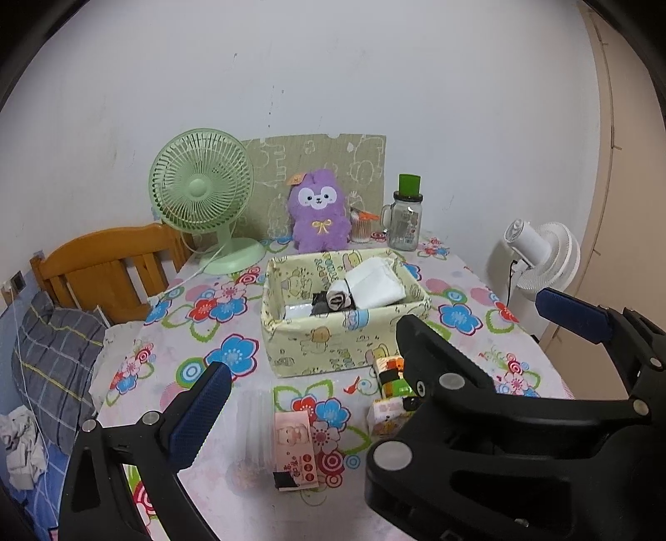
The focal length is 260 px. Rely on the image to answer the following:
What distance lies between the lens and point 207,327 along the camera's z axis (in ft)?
1.31

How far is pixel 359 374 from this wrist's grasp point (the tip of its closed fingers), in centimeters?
20.9

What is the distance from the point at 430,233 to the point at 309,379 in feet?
1.97

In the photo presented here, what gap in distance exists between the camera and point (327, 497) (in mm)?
190

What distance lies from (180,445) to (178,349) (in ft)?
1.17

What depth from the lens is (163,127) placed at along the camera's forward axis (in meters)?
0.47

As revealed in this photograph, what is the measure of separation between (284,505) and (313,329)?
7.47 inches

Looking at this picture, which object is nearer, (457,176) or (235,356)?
(235,356)

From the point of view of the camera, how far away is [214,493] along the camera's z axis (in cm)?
18.1

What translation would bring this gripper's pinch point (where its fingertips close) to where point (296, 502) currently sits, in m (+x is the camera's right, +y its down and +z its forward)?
(-0.038, 0.171, 0.054)

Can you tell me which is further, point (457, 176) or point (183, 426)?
point (457, 176)

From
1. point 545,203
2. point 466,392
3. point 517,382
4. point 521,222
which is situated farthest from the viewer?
point 545,203

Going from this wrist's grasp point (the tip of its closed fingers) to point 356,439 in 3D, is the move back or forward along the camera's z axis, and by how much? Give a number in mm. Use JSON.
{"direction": "forward", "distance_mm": 116}

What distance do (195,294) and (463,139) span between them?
2.690 feet

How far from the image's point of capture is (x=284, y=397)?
0.29 metres

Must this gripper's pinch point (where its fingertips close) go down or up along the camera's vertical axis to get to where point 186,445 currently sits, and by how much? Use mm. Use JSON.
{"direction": "down", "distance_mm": 18}

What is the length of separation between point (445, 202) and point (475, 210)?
12.8cm

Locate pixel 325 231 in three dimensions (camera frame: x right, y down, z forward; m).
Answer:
(-0.023, -0.136, 0.577)

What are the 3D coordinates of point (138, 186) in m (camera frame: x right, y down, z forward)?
(-0.583, -0.309, 0.543)

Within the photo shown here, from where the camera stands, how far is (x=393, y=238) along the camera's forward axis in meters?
0.62

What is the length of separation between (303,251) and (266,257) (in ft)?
0.31

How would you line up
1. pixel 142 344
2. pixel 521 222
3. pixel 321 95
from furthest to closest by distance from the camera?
pixel 521 222 → pixel 321 95 → pixel 142 344

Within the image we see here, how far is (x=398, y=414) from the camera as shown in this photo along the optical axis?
222 millimetres

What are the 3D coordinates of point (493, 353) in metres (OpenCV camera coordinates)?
(0.243, 0.097, 0.335)

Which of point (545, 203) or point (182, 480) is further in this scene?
point (545, 203)

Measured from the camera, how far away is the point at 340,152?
0.60 m

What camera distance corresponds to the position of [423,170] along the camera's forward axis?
0.65 metres
